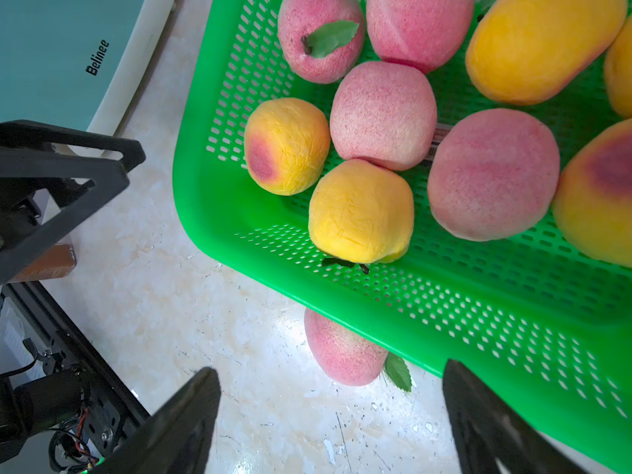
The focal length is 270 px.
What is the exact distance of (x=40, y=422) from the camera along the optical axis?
35.7 cm

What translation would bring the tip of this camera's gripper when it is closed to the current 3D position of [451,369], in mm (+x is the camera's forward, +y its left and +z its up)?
(-6, -41, 5)

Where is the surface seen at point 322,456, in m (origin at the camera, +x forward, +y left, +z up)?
(0.263, -0.007, -0.197)

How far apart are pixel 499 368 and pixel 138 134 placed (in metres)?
0.485

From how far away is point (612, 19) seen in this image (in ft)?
0.432

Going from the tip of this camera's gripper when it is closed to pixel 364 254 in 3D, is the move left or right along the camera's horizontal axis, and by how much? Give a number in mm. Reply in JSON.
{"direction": "right", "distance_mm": 26}

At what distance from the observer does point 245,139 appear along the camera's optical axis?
216mm

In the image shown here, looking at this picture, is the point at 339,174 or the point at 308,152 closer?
the point at 339,174

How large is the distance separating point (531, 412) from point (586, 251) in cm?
9.6

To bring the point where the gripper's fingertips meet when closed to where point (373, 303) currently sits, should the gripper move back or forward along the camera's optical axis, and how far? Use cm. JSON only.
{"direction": "forward", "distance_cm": 6.2}

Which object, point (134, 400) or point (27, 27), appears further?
point (134, 400)

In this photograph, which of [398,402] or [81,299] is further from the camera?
[81,299]

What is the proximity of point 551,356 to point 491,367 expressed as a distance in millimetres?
48

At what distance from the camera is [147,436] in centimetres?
6.8

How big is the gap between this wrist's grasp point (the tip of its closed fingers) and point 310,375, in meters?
0.192

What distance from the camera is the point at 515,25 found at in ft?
0.465

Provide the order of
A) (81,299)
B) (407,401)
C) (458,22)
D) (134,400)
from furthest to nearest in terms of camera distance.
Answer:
(81,299) → (134,400) → (407,401) → (458,22)

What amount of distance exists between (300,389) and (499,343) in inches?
7.73

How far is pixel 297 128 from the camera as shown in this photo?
20.0 centimetres

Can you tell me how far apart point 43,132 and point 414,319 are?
0.288 m

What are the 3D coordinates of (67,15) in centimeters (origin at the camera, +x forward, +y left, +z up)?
(30.4, 27.8, 23.2)

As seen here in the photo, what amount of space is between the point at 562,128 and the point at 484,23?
9.7 centimetres

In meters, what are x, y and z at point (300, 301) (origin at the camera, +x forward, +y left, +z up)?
(0.168, 0.009, -0.037)

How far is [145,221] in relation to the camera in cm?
38.4

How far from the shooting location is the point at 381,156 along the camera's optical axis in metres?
0.186

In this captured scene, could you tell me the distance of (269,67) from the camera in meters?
0.246

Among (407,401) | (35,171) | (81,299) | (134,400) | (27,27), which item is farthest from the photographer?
(81,299)
